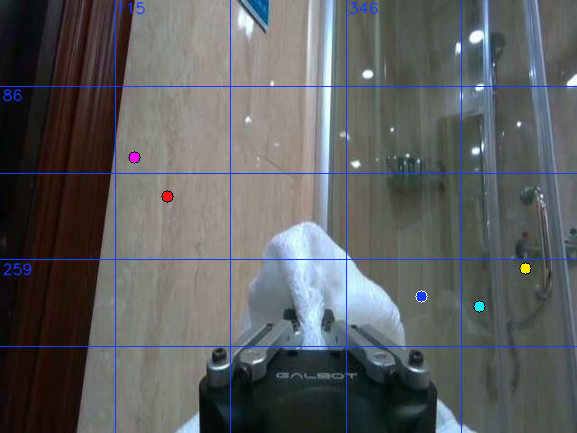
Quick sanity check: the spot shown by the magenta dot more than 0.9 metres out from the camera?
no
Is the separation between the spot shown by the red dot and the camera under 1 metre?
yes
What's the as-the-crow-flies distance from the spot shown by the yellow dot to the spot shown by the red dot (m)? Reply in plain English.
0.631 metres
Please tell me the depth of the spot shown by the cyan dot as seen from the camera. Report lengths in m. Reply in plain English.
Depth: 0.571 metres.
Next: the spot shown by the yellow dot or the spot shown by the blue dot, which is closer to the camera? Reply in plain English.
Closer: the spot shown by the yellow dot
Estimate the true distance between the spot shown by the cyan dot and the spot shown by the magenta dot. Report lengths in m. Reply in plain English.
Roughly 0.632 metres.
